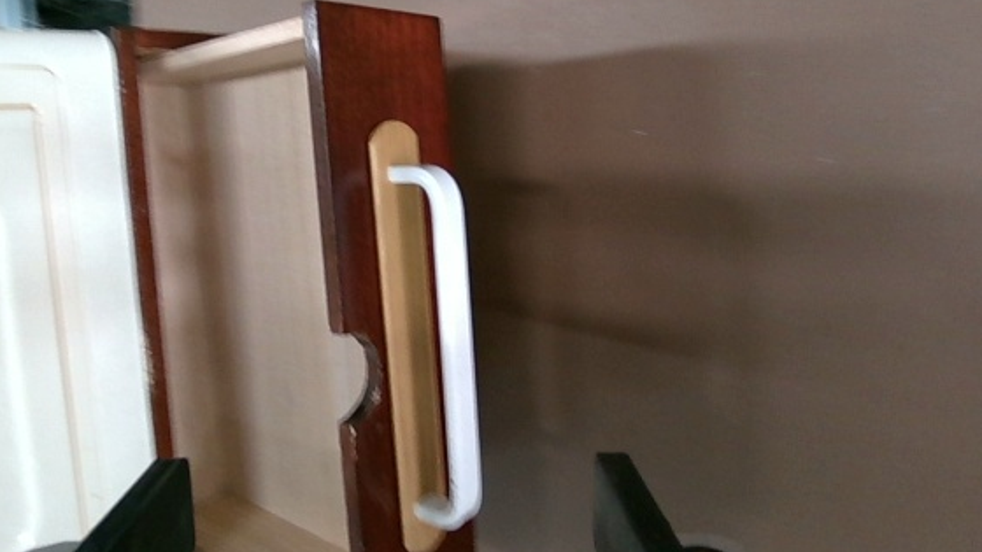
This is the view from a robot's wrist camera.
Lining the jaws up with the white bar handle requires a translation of 1 centimeter to the right and 9 centimeters down.
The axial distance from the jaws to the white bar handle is 10 centimeters.
